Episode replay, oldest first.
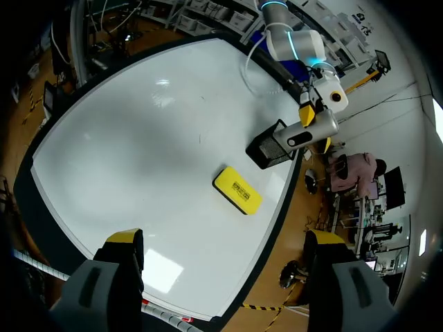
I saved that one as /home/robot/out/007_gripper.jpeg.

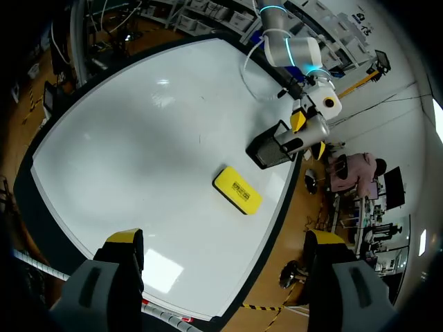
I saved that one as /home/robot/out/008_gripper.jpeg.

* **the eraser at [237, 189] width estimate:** 2.2 inches
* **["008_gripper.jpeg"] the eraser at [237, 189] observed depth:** 11.6 inches
